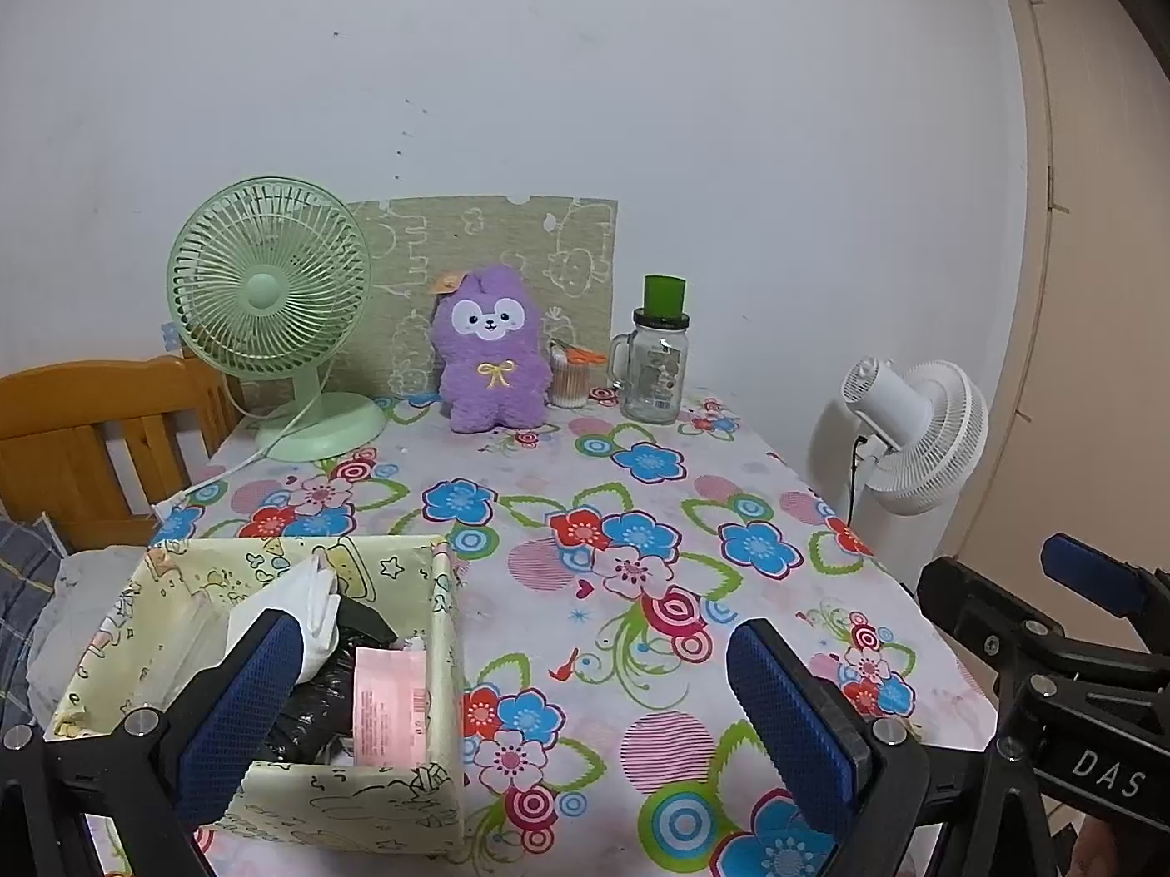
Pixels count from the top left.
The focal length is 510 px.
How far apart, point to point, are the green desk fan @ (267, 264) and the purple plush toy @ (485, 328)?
approximately 27.8 centimeters
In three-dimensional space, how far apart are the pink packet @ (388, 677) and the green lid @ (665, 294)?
approximately 52.9 centimeters
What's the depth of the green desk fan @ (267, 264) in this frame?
approximately 41.8 centimeters
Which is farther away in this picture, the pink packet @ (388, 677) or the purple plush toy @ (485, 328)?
the purple plush toy
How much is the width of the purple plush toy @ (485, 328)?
approximately 12.3 centimeters
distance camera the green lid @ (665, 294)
approximately 58.0 centimeters
